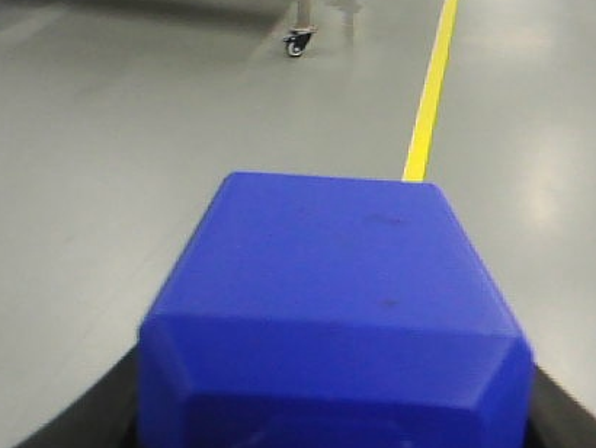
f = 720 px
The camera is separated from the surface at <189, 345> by 8.3 cm.
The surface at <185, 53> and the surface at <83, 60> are 34.8 cm apart.
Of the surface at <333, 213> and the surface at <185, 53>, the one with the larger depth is the surface at <185, 53>.
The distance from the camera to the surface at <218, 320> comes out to 8.7 cm.
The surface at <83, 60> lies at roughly 253.5 cm from the camera.
